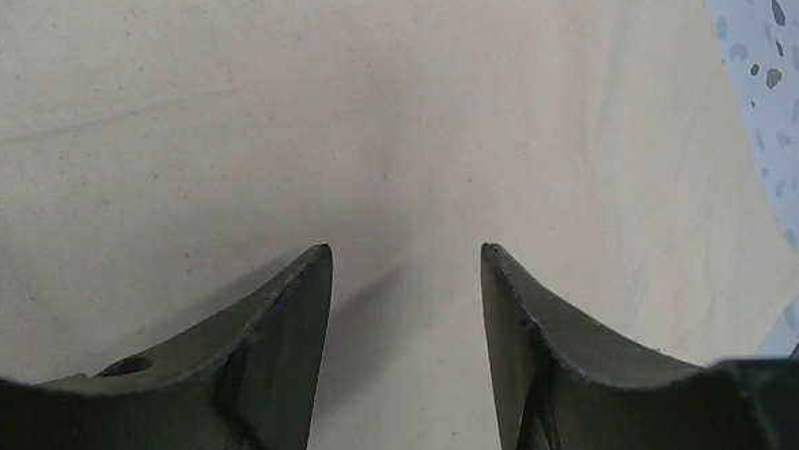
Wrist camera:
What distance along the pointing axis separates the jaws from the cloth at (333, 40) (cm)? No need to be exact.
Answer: Approximately 6 centimetres.
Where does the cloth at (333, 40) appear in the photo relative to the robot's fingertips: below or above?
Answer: Above.
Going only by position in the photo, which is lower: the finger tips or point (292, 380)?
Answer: Point (292, 380).
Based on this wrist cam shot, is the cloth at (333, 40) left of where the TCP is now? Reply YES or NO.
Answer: YES
